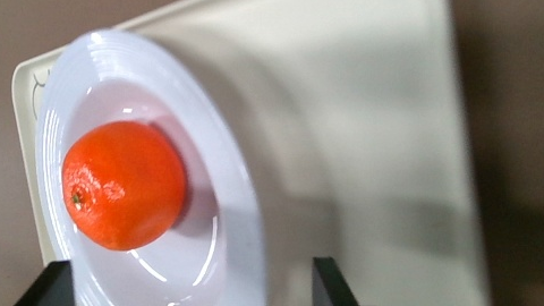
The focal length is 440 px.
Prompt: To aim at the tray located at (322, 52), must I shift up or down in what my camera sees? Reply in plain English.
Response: In the gripper's camera frame, the direction toward the tray located at (322, 52) is up.

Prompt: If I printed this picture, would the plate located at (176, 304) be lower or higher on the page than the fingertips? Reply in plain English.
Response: The plate located at (176, 304) is lower in the picture.

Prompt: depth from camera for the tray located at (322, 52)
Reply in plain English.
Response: Seen from the camera, the tray located at (322, 52) lies at a depth of 0.20 meters.

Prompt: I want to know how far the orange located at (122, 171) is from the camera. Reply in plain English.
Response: The orange located at (122, 171) lies at roughly 0.25 meters from the camera.

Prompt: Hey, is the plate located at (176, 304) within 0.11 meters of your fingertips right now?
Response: No

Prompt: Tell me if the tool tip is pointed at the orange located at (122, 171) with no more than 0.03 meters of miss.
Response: No

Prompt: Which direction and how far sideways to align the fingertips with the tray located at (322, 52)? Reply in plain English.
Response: Lining my fingers up with the tray located at (322, 52) takes a sideways move of 0.06 meters to the right.

